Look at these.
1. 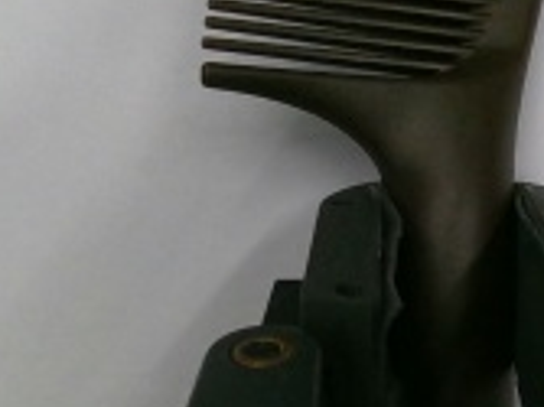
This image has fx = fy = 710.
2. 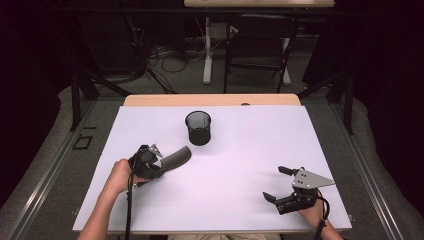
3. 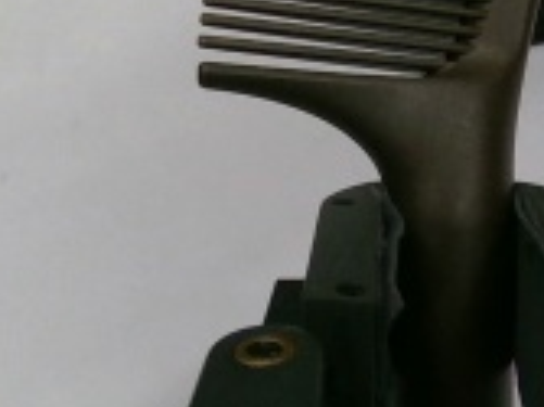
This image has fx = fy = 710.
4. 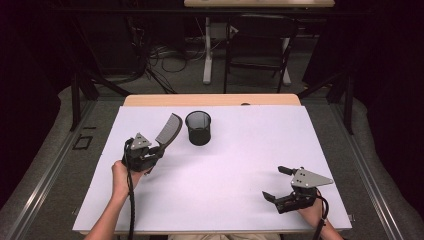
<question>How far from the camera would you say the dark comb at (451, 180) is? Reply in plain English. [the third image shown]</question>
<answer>Depth: 0.09 metres.</answer>
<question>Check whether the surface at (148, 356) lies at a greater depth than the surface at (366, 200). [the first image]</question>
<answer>Yes.</answer>
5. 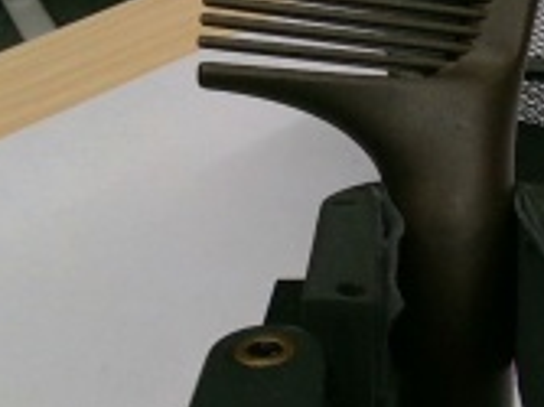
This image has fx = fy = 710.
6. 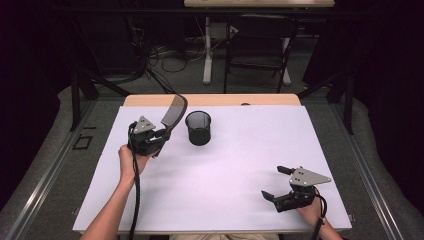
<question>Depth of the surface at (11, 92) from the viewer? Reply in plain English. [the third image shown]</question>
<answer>0.24 metres from the camera.</answer>
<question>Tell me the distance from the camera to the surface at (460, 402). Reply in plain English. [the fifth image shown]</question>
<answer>Estimated at 0.09 metres.</answer>
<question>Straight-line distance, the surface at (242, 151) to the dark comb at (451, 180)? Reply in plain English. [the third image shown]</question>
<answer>My estimate is 0.12 metres.</answer>
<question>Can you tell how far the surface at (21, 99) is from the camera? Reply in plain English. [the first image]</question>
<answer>Its depth is about 0.12 metres.</answer>
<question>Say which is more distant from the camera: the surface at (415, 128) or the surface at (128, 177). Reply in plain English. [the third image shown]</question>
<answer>That's the surface at (128, 177).</answer>
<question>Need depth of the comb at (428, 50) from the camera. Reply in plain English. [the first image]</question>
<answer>Around 0.09 metres.</answer>
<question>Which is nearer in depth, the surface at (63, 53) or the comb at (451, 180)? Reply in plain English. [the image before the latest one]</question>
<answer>Should be the comb at (451, 180).</answer>
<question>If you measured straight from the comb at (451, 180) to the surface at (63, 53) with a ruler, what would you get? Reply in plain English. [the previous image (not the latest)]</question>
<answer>0.34 metres or so.</answer>
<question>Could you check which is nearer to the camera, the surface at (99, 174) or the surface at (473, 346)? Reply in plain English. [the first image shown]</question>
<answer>The nearer one is the surface at (473, 346).</answer>
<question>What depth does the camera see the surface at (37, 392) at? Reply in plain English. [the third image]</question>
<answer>Roughly 0.18 metres from the viewpoint.</answer>
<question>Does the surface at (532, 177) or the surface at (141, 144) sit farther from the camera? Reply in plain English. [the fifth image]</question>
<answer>The surface at (141, 144) is further.</answer>
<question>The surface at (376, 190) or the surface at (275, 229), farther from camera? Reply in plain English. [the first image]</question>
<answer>The surface at (275, 229), it's more distant.</answer>
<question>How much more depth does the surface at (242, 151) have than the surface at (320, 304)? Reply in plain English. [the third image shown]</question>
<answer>0.14 metres more distance.</answer>
